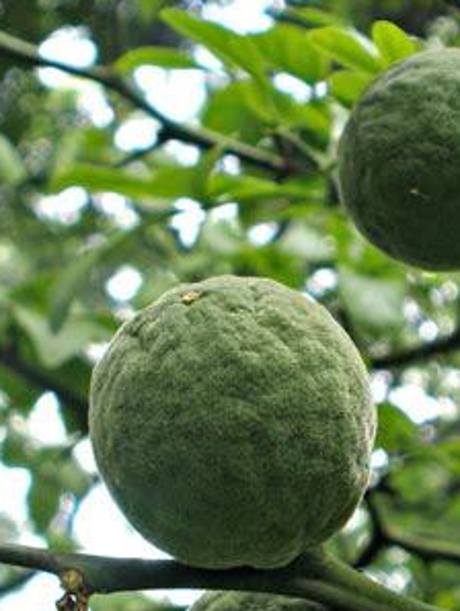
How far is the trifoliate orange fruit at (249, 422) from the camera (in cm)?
20.2
